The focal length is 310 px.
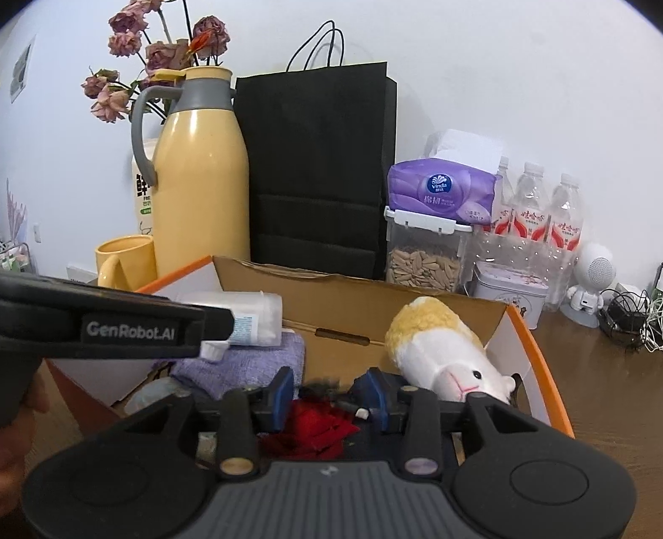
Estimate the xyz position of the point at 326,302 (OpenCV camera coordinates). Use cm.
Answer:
(-0.5, 3.4, 32.1)

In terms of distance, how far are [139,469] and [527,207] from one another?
0.508m

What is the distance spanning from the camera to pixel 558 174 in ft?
1.307

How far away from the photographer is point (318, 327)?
334 mm

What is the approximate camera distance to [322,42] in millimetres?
458

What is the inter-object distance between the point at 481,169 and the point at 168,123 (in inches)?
15.81

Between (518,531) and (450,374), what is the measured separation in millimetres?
131

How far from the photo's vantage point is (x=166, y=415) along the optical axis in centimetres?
7.3

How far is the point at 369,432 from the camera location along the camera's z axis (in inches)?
6.13

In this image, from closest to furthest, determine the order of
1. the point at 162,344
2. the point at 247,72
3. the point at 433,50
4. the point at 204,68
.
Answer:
the point at 162,344 → the point at 204,68 → the point at 433,50 → the point at 247,72

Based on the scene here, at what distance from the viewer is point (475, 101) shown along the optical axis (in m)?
0.414

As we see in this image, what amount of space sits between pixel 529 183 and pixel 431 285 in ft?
0.785

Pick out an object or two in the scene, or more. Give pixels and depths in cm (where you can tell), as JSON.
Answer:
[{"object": "purple pouch", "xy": [254, 362], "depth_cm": 22.2}, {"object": "plush toy", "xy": [443, 354], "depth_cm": 17.3}, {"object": "red flower", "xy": [317, 425], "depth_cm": 15.8}, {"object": "orange-edged cardboard box", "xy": [532, 348], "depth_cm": 19.1}, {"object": "clear container", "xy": [254, 312]}, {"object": "blurred black cable", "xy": [321, 385]}]

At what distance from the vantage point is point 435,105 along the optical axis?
439mm

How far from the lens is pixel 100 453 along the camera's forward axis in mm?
45

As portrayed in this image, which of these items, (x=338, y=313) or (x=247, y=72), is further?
(x=247, y=72)

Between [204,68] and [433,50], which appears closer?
[204,68]

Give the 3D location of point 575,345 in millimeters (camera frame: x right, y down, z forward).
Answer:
(337, 95, 326)
